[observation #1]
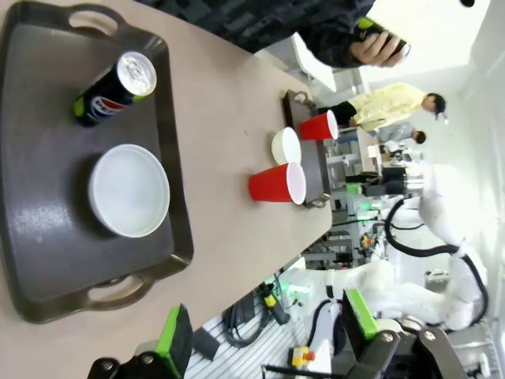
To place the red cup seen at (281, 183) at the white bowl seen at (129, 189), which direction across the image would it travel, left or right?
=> left
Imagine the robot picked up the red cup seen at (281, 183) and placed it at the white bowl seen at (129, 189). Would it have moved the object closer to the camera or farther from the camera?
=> closer
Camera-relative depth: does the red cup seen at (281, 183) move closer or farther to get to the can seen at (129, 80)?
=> closer
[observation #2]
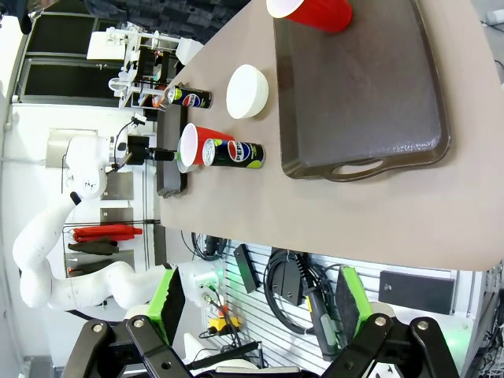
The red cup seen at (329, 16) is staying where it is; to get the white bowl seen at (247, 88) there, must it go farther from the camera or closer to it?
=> closer
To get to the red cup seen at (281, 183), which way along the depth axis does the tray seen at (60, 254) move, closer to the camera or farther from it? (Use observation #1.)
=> farther
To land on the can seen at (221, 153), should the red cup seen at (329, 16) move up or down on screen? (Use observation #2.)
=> down
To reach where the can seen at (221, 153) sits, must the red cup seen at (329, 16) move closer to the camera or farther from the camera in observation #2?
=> farther
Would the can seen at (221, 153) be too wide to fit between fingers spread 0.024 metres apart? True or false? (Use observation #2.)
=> true
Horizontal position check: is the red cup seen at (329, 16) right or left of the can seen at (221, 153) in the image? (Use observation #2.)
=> right
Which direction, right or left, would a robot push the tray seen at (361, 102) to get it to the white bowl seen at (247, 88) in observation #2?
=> left
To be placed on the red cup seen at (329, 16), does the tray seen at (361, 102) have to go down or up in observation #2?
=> up
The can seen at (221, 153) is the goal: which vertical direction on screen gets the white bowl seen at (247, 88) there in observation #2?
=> down
